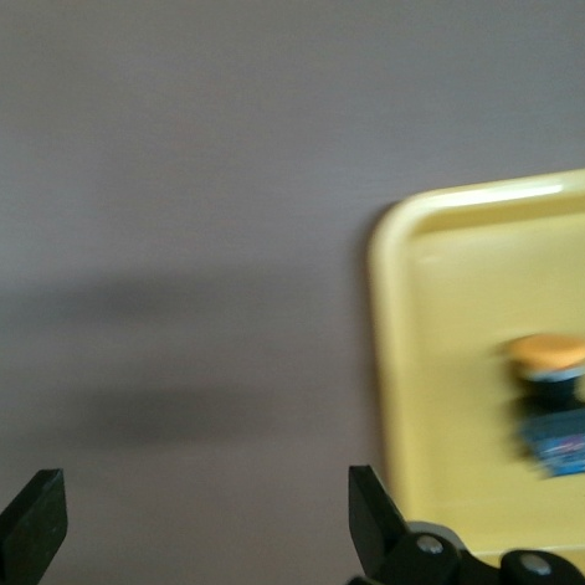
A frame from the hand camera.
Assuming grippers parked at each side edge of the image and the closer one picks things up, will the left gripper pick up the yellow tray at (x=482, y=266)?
no

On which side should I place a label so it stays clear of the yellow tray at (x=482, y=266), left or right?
left

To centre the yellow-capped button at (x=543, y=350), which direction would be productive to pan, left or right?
right

